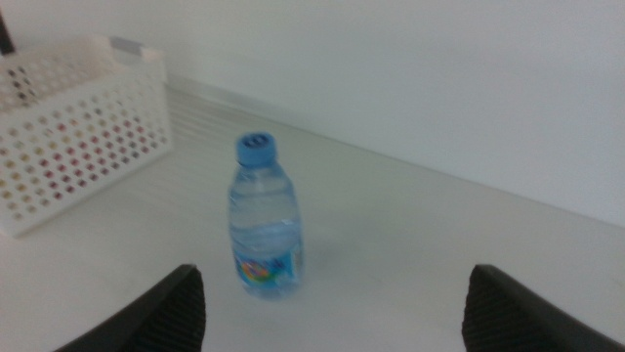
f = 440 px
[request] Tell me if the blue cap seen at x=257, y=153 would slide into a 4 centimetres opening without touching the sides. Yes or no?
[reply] Yes.
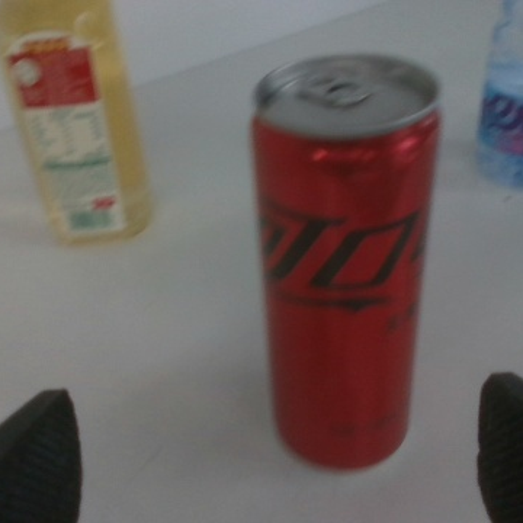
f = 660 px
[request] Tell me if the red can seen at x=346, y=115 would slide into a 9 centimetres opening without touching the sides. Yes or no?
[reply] Yes.
